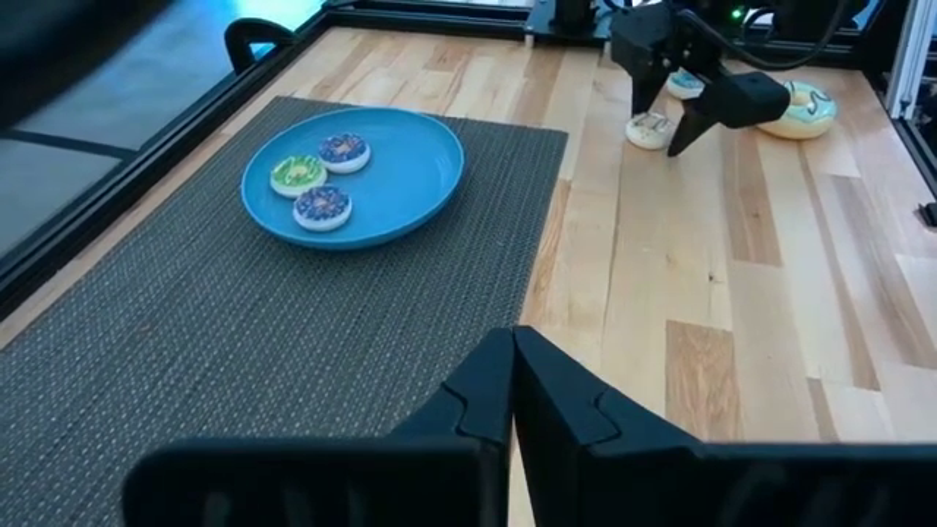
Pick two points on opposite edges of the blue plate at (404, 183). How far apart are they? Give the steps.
Physical span: about 19.2 cm
Edge pixels: (243, 179), (458, 179)
Span in pixels = 458 - 243 = 215 px
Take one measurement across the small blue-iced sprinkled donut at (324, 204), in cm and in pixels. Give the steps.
Physical span: about 4.9 cm
Edge pixels: (293, 208), (350, 208)
Span in pixels = 350 - 293 = 57 px
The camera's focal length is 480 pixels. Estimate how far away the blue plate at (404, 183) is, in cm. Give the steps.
Depth = focal length * physical span / span in pixels = 480 * 19.2 / 215 = 42.9 cm
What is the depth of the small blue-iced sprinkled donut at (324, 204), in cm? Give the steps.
Depth = focal length * physical span / span in pixels = 480 * 4.9 / 57 = 41.3 cm
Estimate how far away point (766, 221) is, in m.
0.41
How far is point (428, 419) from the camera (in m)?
0.07
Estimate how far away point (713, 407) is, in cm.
30.0
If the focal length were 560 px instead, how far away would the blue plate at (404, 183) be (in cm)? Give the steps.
Depth = focal length * physical span / span in pixels = 560 * 19.2 / 215 = 50.0 cm
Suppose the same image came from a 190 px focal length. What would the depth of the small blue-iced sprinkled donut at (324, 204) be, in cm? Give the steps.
Depth = focal length * physical span / span in pixels = 190 * 4.9 / 57 = 16.3 cm
